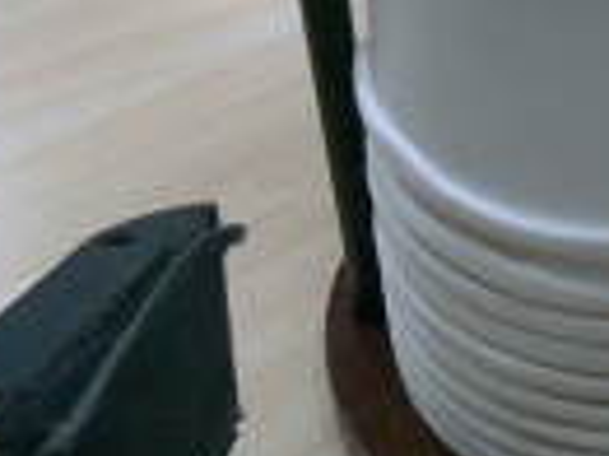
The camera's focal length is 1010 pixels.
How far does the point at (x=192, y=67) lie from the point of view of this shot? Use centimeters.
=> approx. 25.6 cm
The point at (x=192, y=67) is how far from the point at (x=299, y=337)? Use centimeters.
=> approx. 9.7 cm
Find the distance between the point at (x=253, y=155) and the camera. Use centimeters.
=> approx. 22.6 cm
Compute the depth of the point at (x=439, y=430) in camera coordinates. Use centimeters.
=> approx. 14.7 cm
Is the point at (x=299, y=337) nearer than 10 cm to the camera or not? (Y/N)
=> N
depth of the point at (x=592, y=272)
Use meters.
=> approx. 0.110 m
